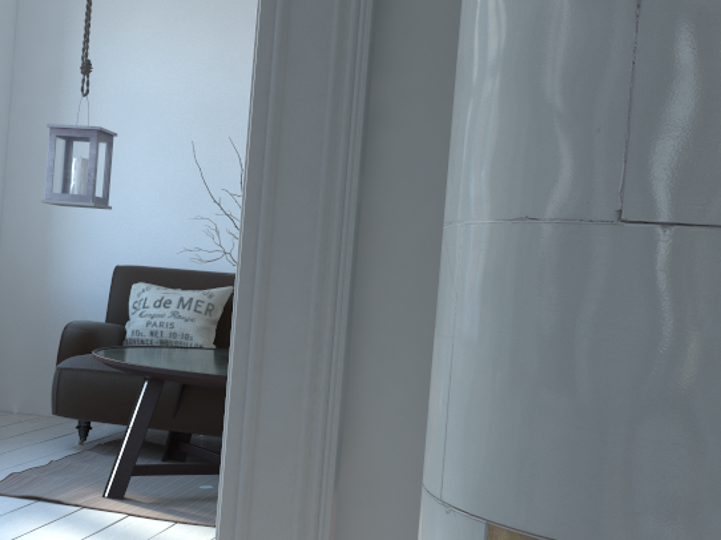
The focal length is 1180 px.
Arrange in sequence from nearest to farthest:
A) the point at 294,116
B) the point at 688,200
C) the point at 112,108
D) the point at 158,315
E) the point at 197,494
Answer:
1. the point at 688,200
2. the point at 294,116
3. the point at 197,494
4. the point at 158,315
5. the point at 112,108

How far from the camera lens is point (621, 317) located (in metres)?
1.15

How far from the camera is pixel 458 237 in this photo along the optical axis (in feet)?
4.45

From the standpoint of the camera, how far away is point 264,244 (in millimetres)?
1771

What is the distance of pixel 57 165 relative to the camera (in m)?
4.67

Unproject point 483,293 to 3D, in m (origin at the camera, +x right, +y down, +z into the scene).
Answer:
(0.13, 0.03, 1.29)

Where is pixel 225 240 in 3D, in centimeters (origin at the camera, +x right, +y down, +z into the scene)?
(-69, -15, 595)

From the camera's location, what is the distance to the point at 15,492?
13.4 ft

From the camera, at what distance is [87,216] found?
6082 millimetres

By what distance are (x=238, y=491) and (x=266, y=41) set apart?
26.9 inches

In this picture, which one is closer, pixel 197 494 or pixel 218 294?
pixel 197 494

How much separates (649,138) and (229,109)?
4.96 meters

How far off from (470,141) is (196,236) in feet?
15.5

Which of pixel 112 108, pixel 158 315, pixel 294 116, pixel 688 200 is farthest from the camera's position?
pixel 112 108

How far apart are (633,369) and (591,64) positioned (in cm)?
30

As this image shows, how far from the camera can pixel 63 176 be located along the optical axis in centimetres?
466

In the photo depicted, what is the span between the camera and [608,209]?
45.9 inches

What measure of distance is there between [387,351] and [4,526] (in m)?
2.26

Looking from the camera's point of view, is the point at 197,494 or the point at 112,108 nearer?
the point at 197,494

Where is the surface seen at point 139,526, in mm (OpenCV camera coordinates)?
(-724, 840, 3805)

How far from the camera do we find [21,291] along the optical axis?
614cm

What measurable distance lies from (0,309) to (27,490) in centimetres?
220

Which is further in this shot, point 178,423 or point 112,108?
point 112,108
